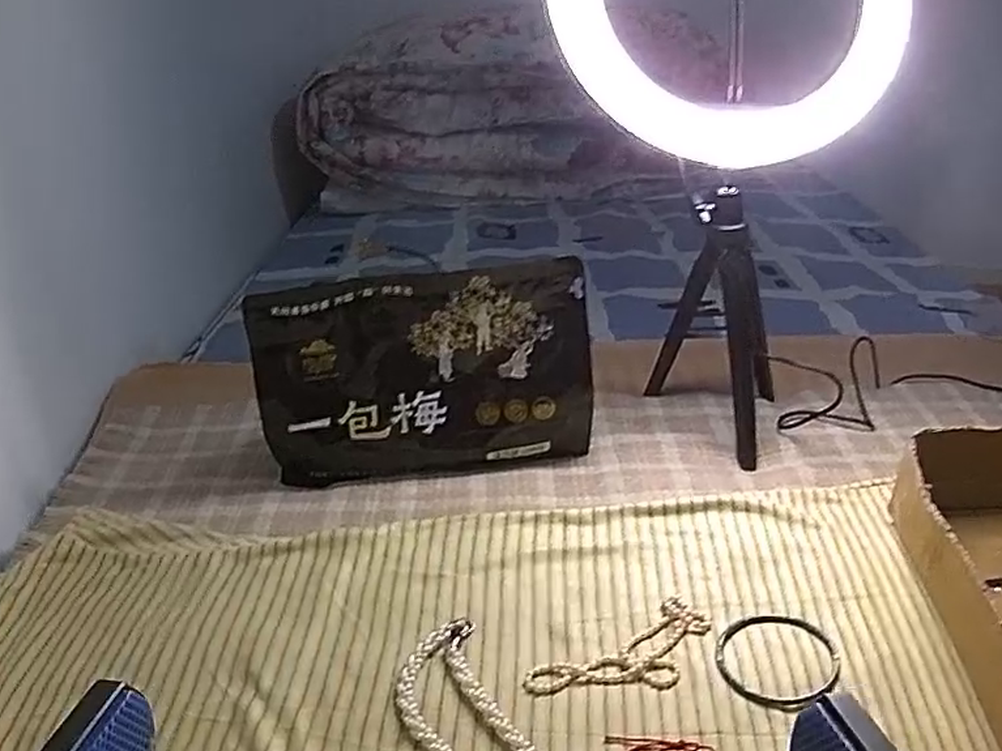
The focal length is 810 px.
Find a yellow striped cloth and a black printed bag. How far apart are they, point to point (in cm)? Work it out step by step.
Yellow striped cloth: at (267, 638), depth ≈ 45.0 cm
Black printed bag: at (423, 396), depth ≈ 56.7 cm
Gap in the image plane ≈ 17.2 cm
Depth gap = 56.7 − 45.0 = 11.7 cm
Distance = √(gap in the image plane² + depth gap²) = √(17.2² + 11.7²) = 20.8 cm
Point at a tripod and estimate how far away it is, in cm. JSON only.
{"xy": [736, 281], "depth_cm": 55.8}
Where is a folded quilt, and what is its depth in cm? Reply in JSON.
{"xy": [450, 115], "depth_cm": 121.2}
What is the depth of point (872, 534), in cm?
48.9
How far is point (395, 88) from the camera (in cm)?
117.7
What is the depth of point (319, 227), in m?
1.256
